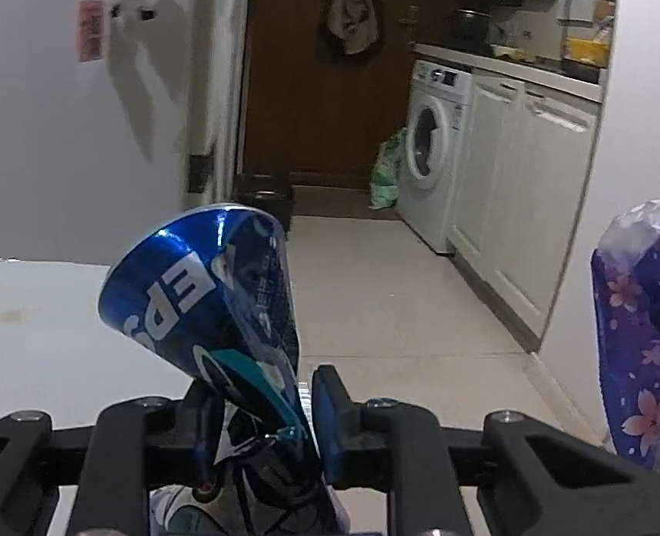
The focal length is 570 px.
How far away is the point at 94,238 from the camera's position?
97.7cm

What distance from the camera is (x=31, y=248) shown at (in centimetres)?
96.0

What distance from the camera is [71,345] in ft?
1.157

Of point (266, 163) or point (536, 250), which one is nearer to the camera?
point (536, 250)

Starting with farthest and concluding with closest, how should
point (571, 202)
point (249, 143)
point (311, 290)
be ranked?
point (249, 143) → point (311, 290) → point (571, 202)

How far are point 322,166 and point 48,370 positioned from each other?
9.671 ft

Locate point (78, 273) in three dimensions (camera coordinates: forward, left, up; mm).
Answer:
(442, 207, -6)

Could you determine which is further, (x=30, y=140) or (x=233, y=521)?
(x=30, y=140)

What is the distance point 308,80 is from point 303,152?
0.406 meters

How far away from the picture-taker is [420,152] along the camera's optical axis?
2.735 m

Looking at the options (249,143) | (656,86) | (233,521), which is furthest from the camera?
(249,143)

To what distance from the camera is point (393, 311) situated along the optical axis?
2070 millimetres

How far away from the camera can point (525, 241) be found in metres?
1.899

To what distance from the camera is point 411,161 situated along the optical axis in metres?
2.784

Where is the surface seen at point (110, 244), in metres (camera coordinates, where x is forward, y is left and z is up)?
(0.989, 0.397, 0.040)

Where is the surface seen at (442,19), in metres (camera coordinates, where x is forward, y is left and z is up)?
(2.979, -0.660, 1.386)

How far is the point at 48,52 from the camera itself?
82.2cm

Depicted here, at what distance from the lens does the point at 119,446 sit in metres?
0.083

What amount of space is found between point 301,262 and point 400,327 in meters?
0.584

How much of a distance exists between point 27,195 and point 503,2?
2.699 m

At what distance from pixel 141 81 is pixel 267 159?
7.371 ft

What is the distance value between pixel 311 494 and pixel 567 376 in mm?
1635
